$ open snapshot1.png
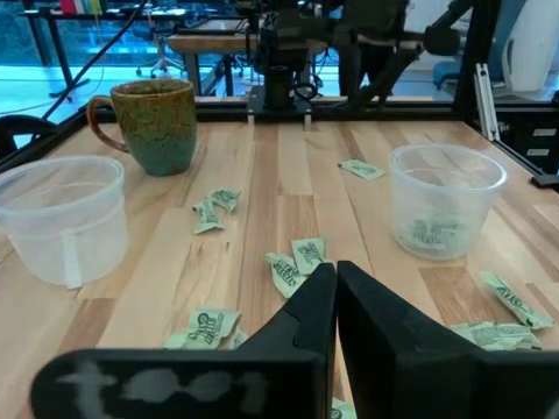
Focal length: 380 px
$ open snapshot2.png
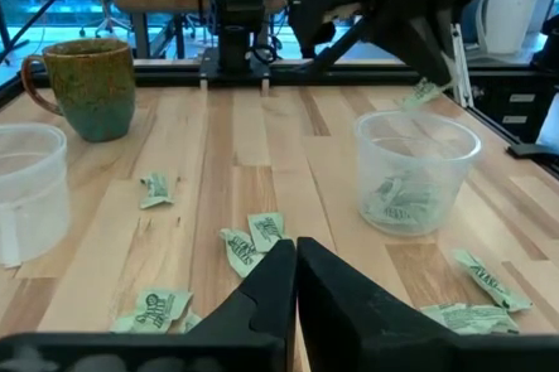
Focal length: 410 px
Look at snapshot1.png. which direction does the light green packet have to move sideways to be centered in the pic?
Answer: left
